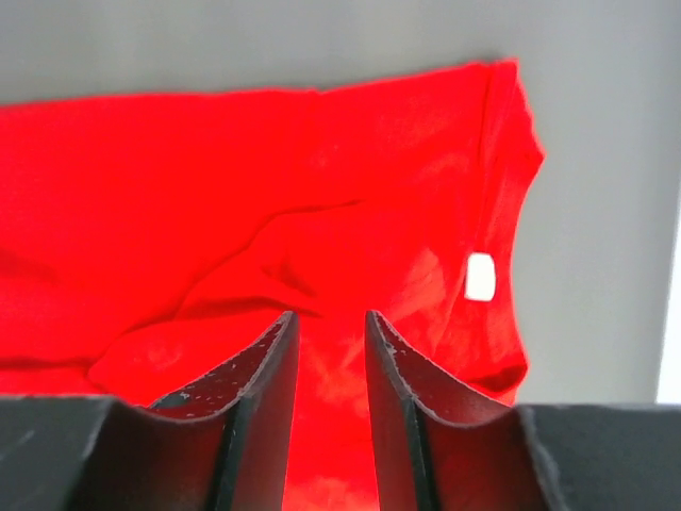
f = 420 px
depth to the surface at [653, 253]:
328 millimeters
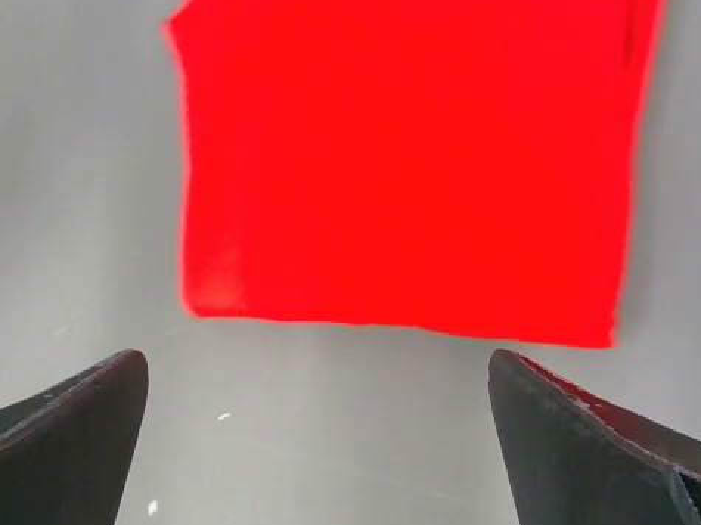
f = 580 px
depth to the surface at [509, 28]:
284 millimeters
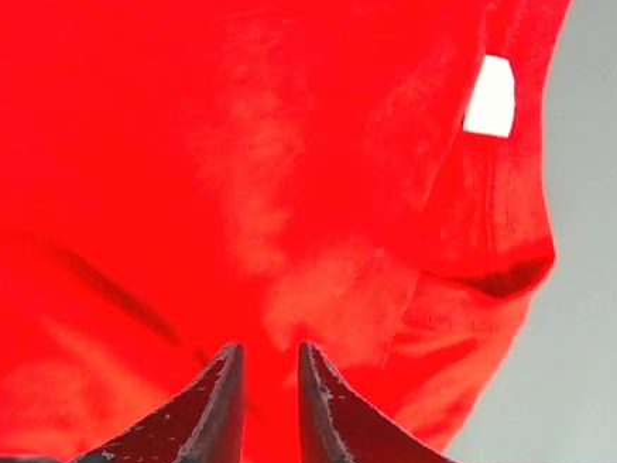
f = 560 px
depth to the surface at [552, 259]:
234 millimeters
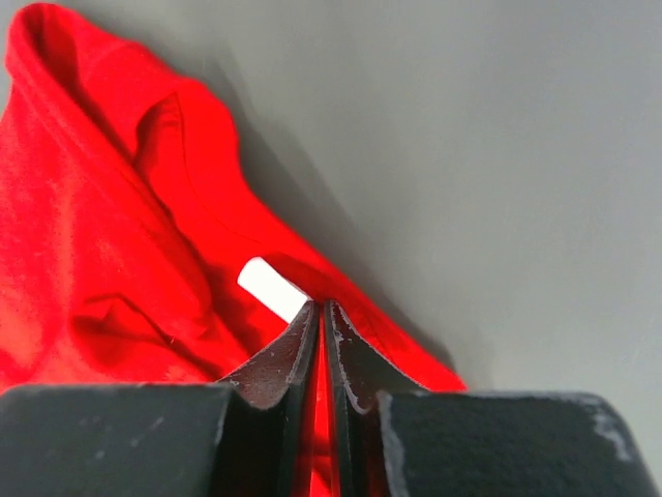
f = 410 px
depth to the surface at [5, 294]:
171 millimeters
